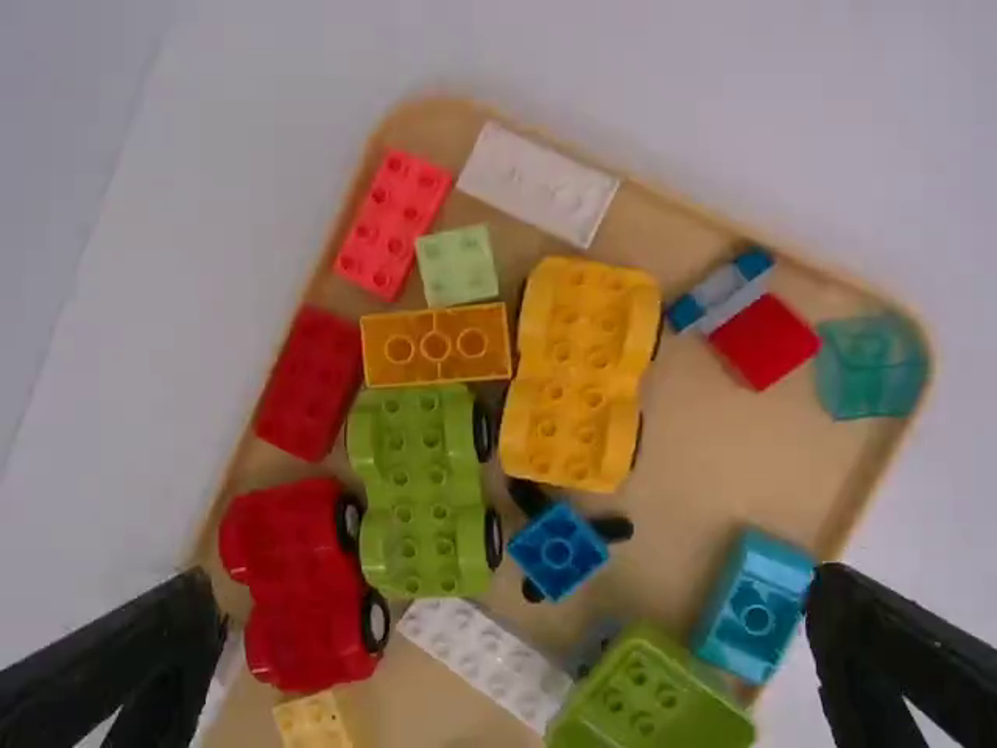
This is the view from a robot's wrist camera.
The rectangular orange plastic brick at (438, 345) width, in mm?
The true width of the rectangular orange plastic brick at (438, 345) is 32 millimeters.
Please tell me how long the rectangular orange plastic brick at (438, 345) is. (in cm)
Measured end to end, the rectangular orange plastic brick at (438, 345) is approximately 6.5 centimeters.
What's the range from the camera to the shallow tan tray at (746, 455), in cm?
The z-distance from the camera to the shallow tan tray at (746, 455) is 27.3 centimeters.
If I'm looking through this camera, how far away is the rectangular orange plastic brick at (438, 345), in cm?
The rectangular orange plastic brick at (438, 345) lies at roughly 26.4 centimeters from the camera.
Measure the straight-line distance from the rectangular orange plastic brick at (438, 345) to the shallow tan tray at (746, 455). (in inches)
In the real scene, the rectangular orange plastic brick at (438, 345) and the shallow tan tray at (746, 455) are separated by 5.8 inches, point to point.
